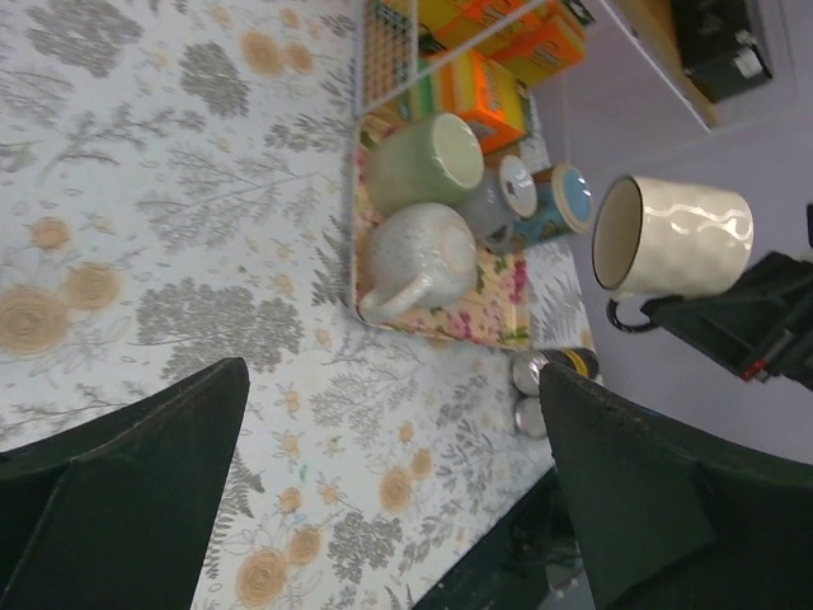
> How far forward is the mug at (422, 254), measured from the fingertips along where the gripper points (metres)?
0.223 metres along the approach axis.
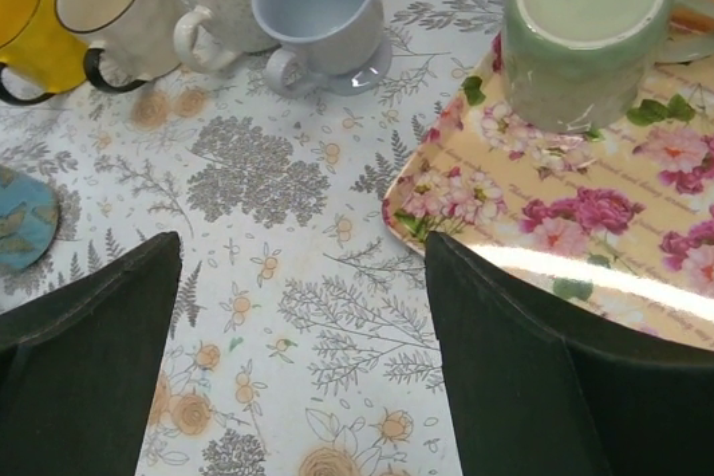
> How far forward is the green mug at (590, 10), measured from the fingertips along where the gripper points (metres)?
0.162 metres along the approach axis.
